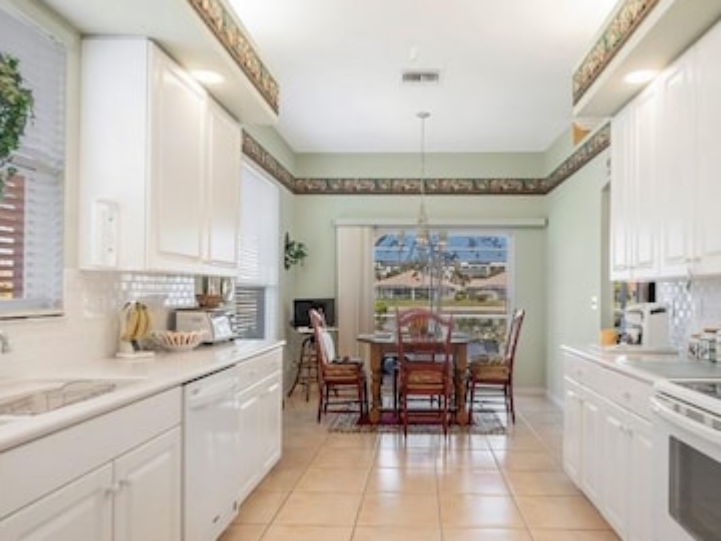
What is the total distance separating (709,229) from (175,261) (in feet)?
8.22

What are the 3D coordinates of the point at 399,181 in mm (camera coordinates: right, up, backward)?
(499, 1054, -6587)

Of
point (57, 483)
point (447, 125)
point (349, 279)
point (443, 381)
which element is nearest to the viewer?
point (57, 483)

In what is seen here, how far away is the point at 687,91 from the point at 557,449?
107 inches

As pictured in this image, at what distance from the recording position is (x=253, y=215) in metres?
5.51

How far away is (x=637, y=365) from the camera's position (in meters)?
2.39

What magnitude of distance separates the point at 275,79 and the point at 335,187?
247 centimetres

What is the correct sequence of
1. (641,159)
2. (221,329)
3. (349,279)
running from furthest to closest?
1. (349,279)
2. (221,329)
3. (641,159)

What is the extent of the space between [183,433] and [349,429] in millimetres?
2705

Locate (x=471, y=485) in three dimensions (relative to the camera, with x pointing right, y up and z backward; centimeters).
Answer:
(71, -135, -333)

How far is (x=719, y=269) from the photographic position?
83.0 inches

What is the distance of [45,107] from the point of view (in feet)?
8.22

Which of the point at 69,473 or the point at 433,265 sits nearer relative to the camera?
the point at 69,473

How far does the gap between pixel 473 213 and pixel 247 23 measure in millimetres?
3706

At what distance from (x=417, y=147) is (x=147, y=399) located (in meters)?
4.96

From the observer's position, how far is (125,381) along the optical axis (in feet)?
6.80

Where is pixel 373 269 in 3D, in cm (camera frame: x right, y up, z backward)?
(19, 0, -652)

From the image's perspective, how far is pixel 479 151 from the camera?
252 inches

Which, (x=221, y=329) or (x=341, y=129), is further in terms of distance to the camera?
(x=341, y=129)

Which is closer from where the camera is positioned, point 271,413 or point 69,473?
point 69,473

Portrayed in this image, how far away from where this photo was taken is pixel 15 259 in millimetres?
2319

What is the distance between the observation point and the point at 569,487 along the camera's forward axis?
10.7 ft

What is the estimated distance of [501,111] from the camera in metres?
5.01
